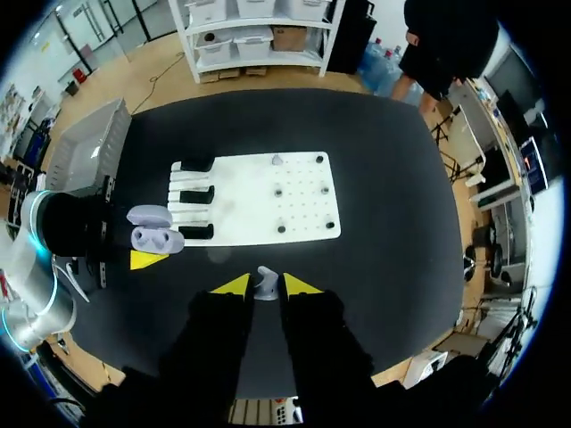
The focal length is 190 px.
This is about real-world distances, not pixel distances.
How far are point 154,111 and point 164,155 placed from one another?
16.6 centimetres

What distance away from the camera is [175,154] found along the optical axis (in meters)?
0.334

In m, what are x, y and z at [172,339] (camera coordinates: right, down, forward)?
(-0.187, 0.243, 0.248)

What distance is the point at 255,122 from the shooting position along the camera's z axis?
0.356 meters

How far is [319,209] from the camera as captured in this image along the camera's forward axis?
309mm

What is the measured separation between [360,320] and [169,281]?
1.144 feet

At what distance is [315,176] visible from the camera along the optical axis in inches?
12.73

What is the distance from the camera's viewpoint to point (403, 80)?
936 mm

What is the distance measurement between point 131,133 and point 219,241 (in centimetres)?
36.9

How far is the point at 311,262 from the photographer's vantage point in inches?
11.59

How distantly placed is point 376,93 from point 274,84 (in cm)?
93.7

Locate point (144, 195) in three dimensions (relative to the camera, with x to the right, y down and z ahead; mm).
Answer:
(-258, -25, 311)

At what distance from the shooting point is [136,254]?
144 millimetres

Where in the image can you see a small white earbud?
(265, 283)

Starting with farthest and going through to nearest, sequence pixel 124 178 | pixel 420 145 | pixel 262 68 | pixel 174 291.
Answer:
pixel 262 68 → pixel 420 145 → pixel 124 178 → pixel 174 291

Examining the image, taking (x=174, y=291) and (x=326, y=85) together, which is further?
(x=326, y=85)

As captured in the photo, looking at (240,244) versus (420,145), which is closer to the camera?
(240,244)

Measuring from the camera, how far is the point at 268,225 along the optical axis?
0.300 m
